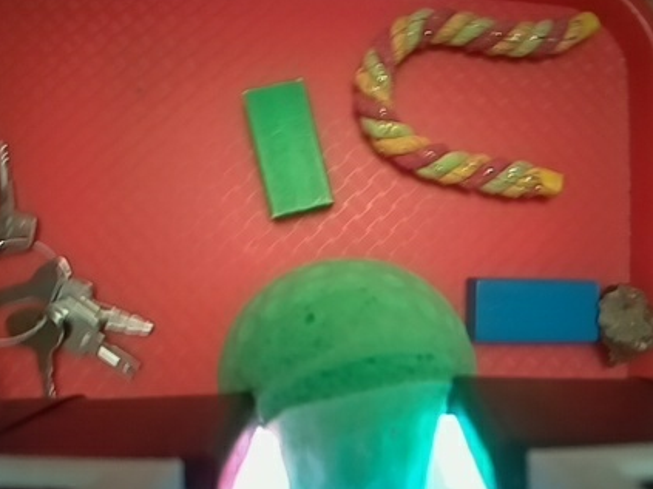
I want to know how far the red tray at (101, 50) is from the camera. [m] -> 0.253 meters
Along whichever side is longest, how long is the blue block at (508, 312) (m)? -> 0.065 meters
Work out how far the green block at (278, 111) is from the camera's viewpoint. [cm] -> 24.6 centimeters
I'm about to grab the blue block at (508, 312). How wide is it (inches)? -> 1.2 inches
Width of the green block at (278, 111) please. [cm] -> 3.0 centimeters
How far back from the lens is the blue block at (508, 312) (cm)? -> 24.2 centimeters
